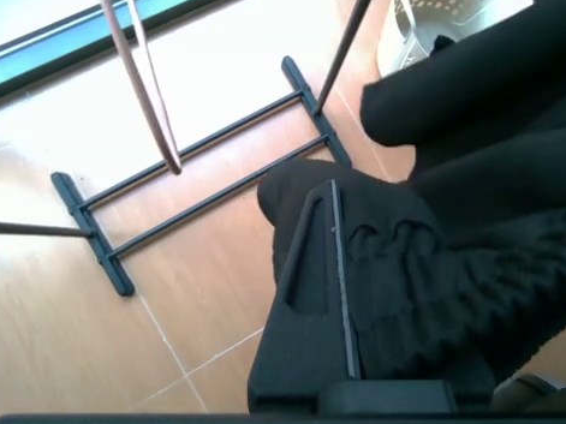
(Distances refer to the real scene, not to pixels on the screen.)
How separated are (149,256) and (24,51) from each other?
685 mm

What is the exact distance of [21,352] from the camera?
3.722ft

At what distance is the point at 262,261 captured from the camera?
1.191 m

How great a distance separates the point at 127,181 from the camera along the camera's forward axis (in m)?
1.183

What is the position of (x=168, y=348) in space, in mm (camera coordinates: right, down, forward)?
(-324, 392, 1152)

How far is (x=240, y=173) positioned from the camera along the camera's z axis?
1216mm

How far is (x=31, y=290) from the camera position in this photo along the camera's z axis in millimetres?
1153

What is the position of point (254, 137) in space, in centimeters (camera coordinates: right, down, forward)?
(-8.7, -23.1, 122.8)

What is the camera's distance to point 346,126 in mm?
1250

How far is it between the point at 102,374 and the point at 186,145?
2.268 ft

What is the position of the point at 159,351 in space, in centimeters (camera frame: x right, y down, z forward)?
(-35.0, 39.7, 114.9)

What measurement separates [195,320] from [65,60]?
847 millimetres

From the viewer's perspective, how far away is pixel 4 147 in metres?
1.193

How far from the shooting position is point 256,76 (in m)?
1.250

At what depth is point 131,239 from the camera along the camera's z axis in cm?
117.6

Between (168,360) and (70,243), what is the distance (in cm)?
43.8

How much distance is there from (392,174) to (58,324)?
1.074 metres

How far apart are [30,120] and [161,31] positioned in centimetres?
46.5
